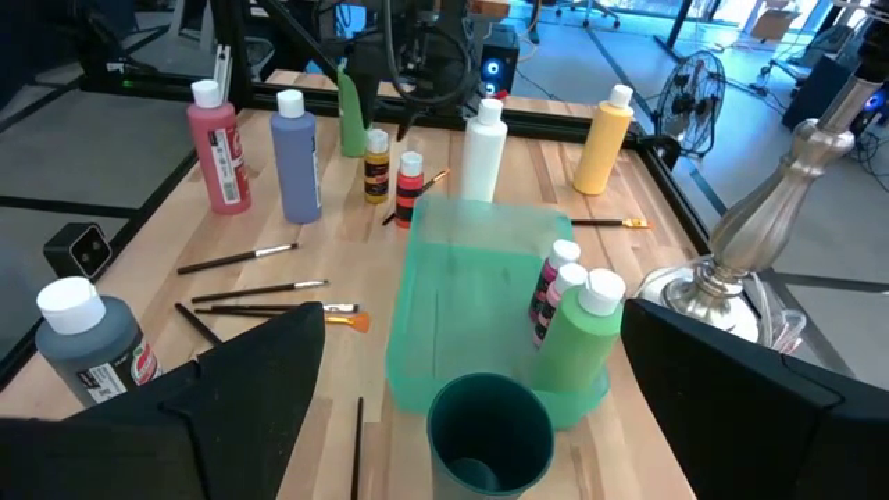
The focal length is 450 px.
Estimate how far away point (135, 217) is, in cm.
55.3
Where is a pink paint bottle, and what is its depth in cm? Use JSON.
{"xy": [566, 249], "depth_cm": 43.2}
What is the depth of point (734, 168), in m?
2.703
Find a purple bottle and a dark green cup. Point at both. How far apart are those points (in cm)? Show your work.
Purple bottle: pixel (292, 120), depth ≈ 49.2 cm
Dark green cup: pixel (489, 425), depth ≈ 34.2 cm
Difference in the image plane ≈ 34.1 cm
Depth difference = 49.2 - 34.2 = 15.0 cm
Distance = sqrt(difference in the image plane^2 + depth difference^2) = sqrt(34.1^2 + 15.0^2) = 37.3 cm
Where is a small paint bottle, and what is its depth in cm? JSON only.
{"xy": [409, 189], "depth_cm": 55.5}
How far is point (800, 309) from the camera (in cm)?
183.8
